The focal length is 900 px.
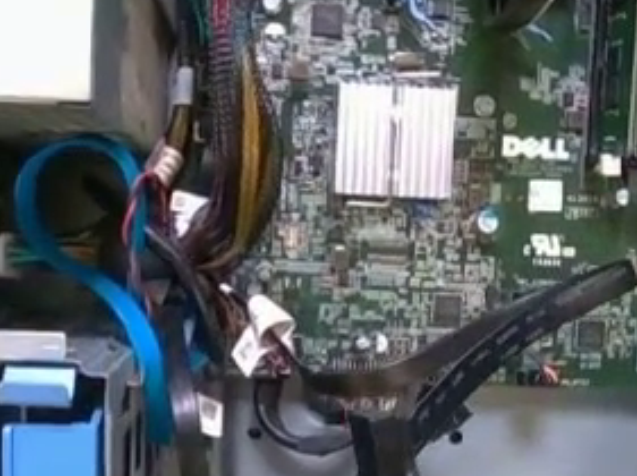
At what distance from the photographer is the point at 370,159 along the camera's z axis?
0.334 m

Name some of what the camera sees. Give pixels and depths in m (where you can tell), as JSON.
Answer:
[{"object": "looped blue cable", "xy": [134, 323]}, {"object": "silver heatsink", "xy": [397, 141], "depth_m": 0.334}, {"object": "motherboard", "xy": [490, 230], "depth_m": 0.338}]

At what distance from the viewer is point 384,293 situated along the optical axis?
1.127 ft

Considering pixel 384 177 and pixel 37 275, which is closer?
pixel 37 275

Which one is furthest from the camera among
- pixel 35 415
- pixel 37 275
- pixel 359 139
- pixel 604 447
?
pixel 604 447

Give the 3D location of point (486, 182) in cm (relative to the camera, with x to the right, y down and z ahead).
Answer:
(6.4, -2.1, 34.5)

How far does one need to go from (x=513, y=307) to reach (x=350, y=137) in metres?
0.088

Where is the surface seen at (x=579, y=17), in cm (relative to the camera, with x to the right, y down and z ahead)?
(9.7, -8.2, 34.5)

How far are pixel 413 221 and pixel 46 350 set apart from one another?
17.5 cm

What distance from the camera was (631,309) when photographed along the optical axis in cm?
35.2

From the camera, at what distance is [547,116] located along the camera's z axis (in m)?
0.346

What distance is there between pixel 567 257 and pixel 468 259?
3.9 cm

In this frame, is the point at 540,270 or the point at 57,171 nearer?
the point at 57,171

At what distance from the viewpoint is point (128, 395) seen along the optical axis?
0.227 meters

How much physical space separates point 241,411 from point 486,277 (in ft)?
0.357

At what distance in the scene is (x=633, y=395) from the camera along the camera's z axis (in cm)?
36.4

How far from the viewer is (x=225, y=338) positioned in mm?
273

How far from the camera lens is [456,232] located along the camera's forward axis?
34.5cm
